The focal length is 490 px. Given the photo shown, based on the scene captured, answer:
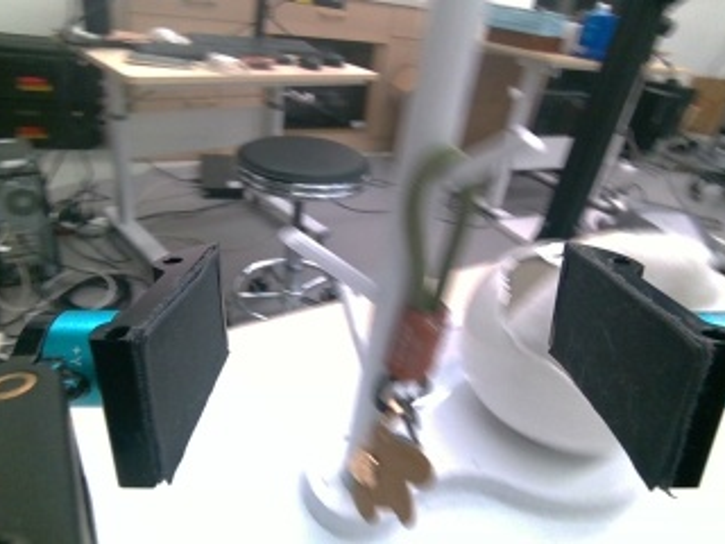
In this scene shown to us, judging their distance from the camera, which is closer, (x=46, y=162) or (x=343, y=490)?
(x=343, y=490)

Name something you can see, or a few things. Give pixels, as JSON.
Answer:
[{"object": "green carabiner", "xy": [431, 221]}]

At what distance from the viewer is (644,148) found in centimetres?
363.6

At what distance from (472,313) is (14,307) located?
1.354 meters

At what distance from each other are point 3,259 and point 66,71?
1243mm

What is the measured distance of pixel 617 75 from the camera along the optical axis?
1.206 metres

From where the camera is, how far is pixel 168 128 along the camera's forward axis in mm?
1614

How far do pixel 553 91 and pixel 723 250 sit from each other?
1.177 metres

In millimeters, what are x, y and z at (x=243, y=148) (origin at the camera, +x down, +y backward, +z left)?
(-283, -1118, 273)

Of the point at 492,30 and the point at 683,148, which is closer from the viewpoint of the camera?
the point at 492,30

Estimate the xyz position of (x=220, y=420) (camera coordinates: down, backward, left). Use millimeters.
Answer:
(93, -305, 89)

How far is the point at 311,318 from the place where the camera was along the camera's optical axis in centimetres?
41.3

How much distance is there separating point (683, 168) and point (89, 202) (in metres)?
3.743

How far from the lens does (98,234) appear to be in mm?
1653

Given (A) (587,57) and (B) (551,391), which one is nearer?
(B) (551,391)

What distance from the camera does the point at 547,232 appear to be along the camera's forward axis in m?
1.461

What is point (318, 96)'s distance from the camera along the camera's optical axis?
8.531 ft

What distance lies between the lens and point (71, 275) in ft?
4.678
